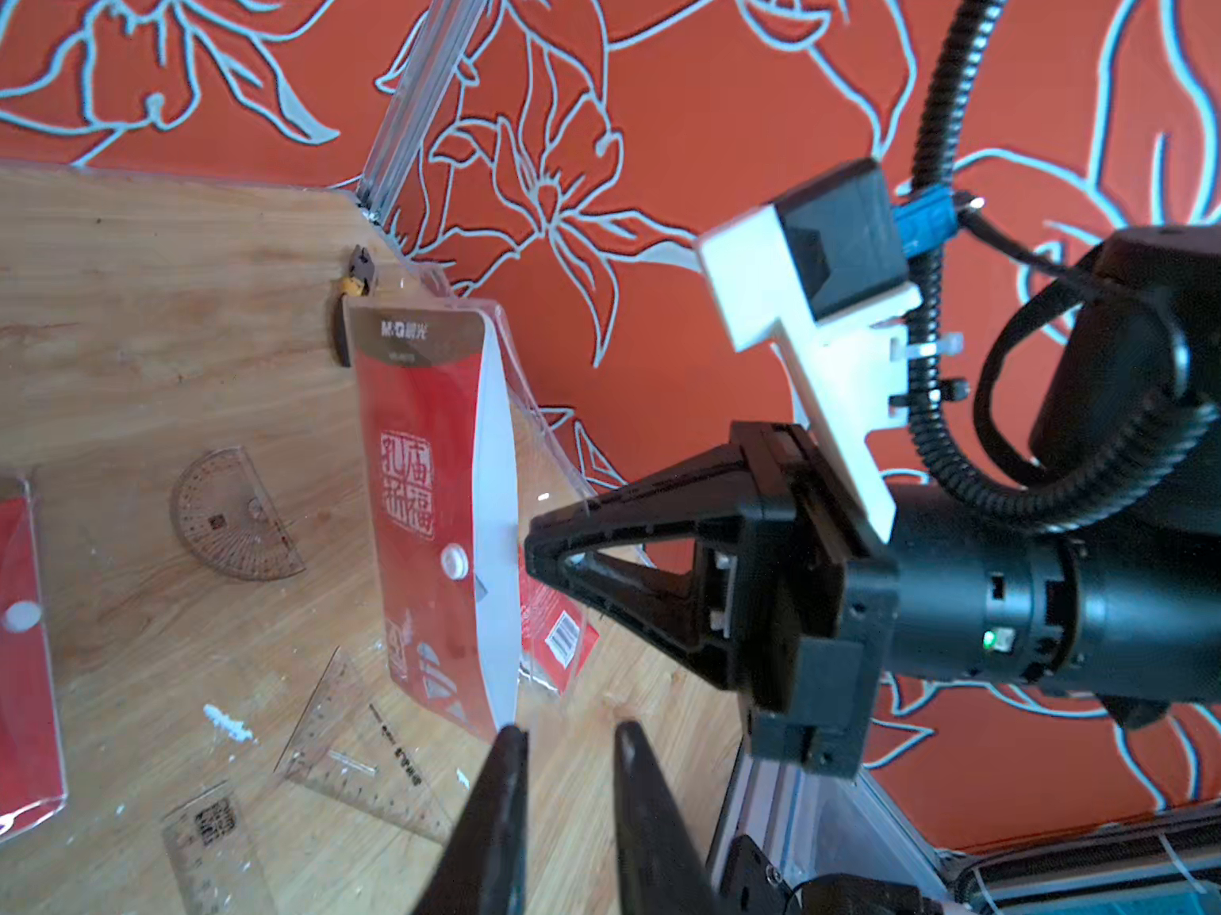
[request] If the protractor at (236, 519) were pushed to the right in the image, would it end up nearer the photo's centre?
1) yes
2) no
[reply] 1) yes
[request] If a printed copy of the photo were rotated by 180 degrees once, where would the protractor at (236, 519) be, left or right?
1) right
2) left
[reply] 1) right
[request] Suppose the photo is turned upside down. Does the protractor at (236, 519) end up nearer the top than the set square at (365, 760)?
1) yes
2) no
[reply] 2) no
[request] If the photo were a map with north at the top, would the set square at (365, 760) be north of the protractor at (236, 519)?
1) no
2) yes
[reply] 1) no
